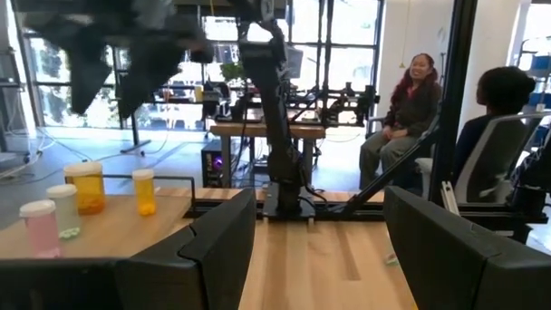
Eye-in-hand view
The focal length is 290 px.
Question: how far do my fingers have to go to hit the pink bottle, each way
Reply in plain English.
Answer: Move 265 mm to the left, 102 mm down and 153 mm forward.

